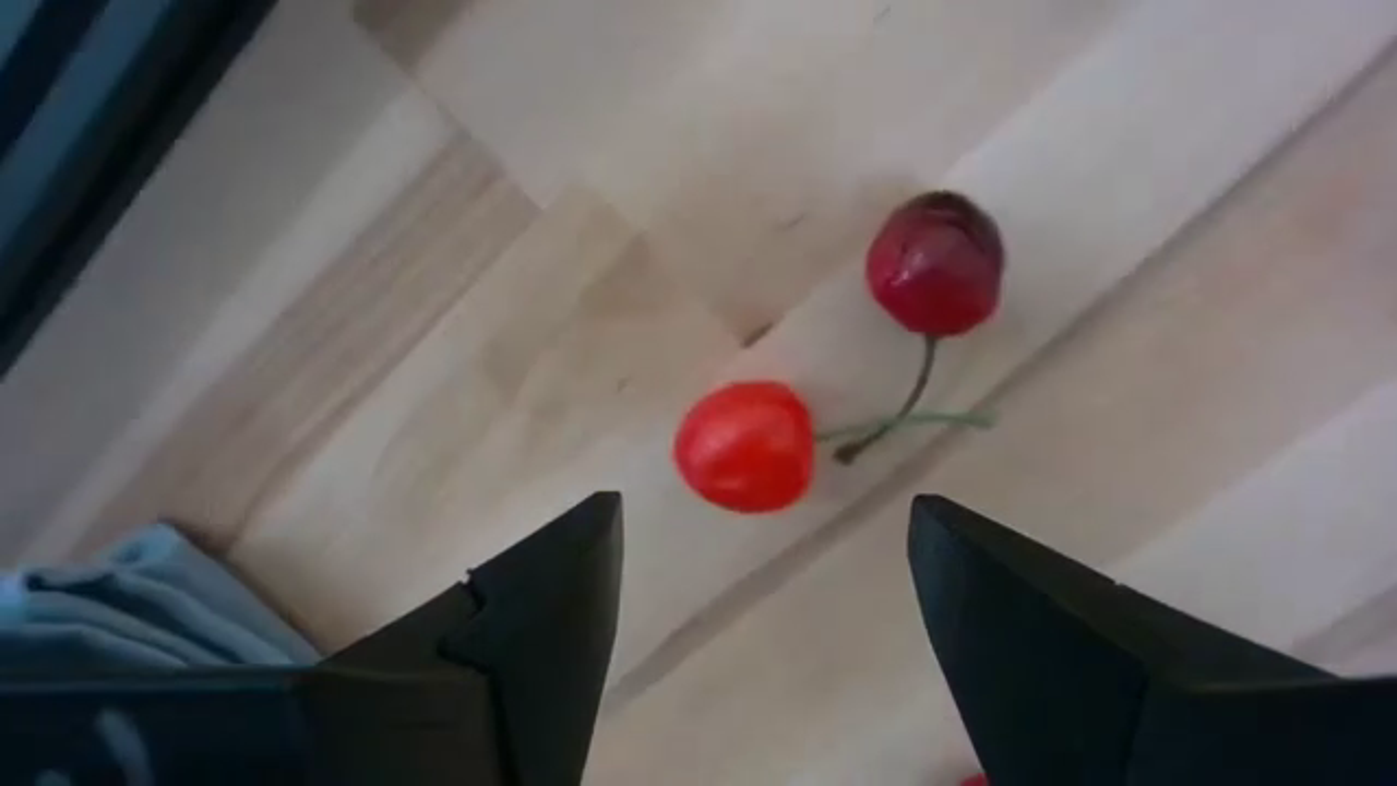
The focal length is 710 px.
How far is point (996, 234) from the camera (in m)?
0.11
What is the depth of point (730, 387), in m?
0.12
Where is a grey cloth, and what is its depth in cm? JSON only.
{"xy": [147, 610], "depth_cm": 13.3}
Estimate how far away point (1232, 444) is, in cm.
13.8
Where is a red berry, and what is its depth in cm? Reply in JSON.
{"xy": [745, 439], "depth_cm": 11.7}
